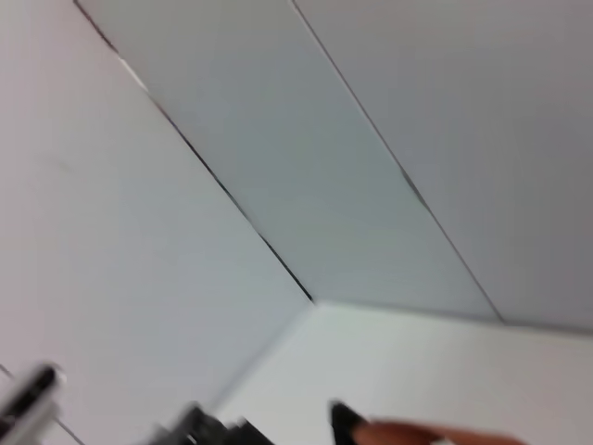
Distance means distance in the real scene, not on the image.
The Euclidean distance from point column 499, row 410 to point column 65, row 430 measures 23.0 in.
The depth at point column 240, row 231 is 37.1 in.
Of point column 435, row 132 and point column 65, row 430, nearest the camera position is point column 435, row 132.
The depth of point column 351, row 398 is 28.9 in.
The distance from the camera to point column 367, row 127 comes out to 22.2 in.
Given point column 389, row 65 and point column 499, row 410, the farther one from the lens is point column 499, row 410.
The segment joining point column 240, row 231 and point column 435, row 132 has a length of 19.7 in.
